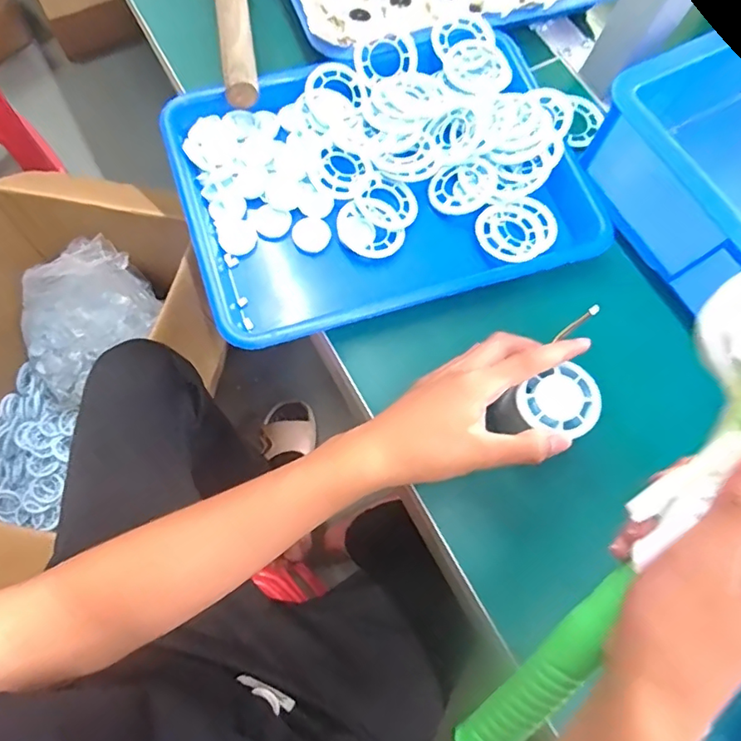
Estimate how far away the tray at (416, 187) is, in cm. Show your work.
Endpoints: (186, 221), (575, 113)
Physical size ≈ 34.8 cm
Size in the image = √((575 − 186)² + (221 − 113)²) = 404 px
Focal length ≈ 540 px
Depth = focal length × physical size ÷ size in the image = 540 × 34.8 ÷ 404 = 46.5 cm
